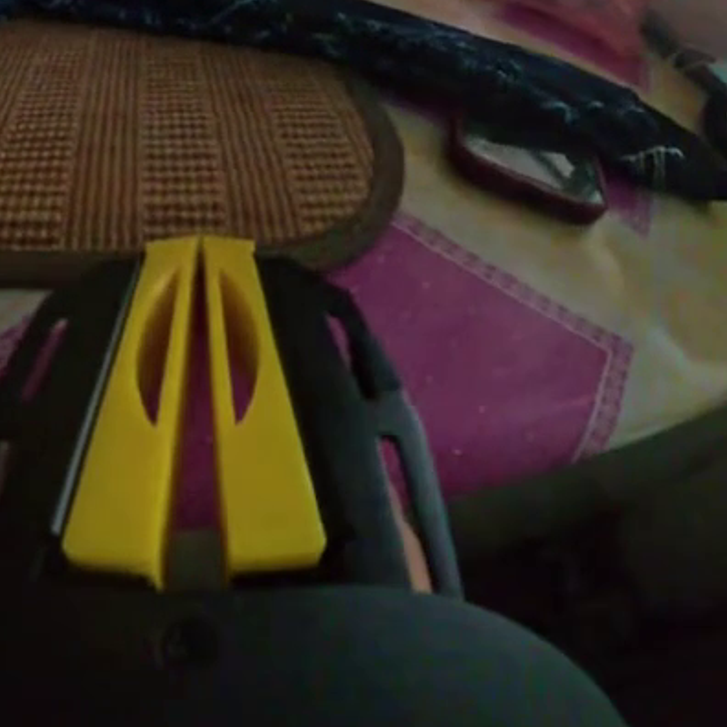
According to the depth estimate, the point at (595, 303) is 0.338 meters from the camera.
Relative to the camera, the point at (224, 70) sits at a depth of 0.344 meters.
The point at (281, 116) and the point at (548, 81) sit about 0.268 meters from each other.
